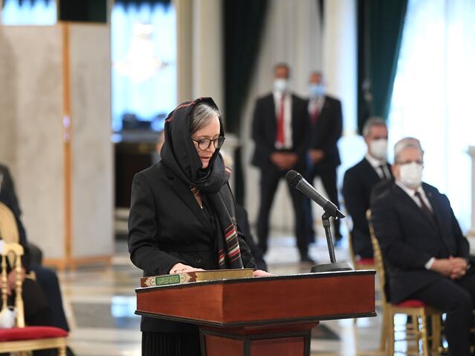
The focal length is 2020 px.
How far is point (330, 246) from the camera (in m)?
5.793
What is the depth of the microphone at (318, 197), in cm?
591.4
